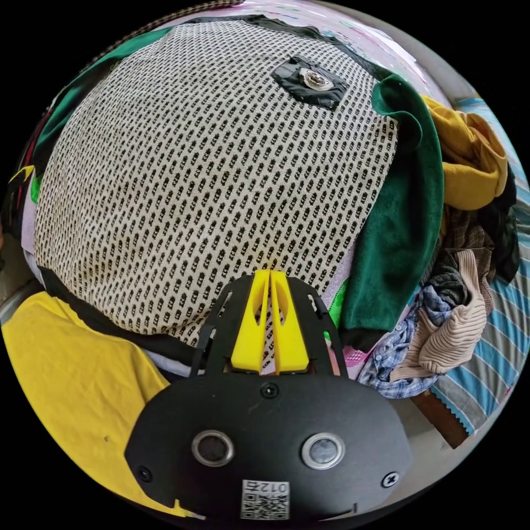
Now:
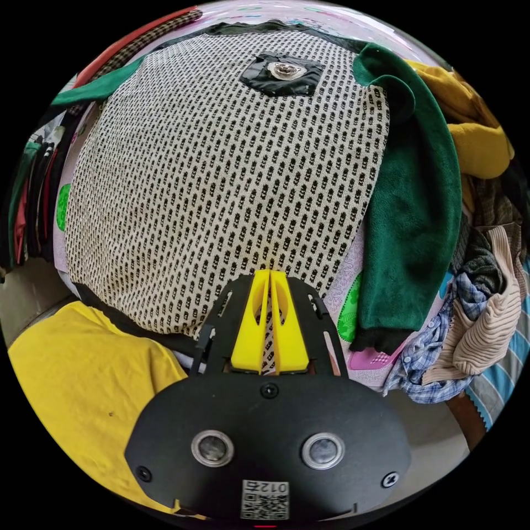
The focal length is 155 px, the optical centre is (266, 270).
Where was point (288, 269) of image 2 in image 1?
[289, 270]
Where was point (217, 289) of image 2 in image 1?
[218, 287]
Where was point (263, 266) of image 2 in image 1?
[265, 265]
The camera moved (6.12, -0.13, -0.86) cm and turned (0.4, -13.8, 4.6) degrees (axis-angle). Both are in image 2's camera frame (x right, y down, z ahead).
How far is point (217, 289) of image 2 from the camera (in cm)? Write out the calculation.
Match in image 1: (218, 287)
Lens distortion: small
Without the rotation = (218, 287) rotated by (-0.4, 13.8, -4.6) degrees = (258, 290)
Disparity in x = 258 - 217 = 41 px
Pixels from centre = 258 - 266 = -8 px
Depth = (focal length · move right - pixels from centre · move ahead) / disparity = (155 · 6.12 - (-8) · (-0.86)) / 41 = (948.6 - 6.88) / 41 = 941.72 / 41 = 23.0 cm
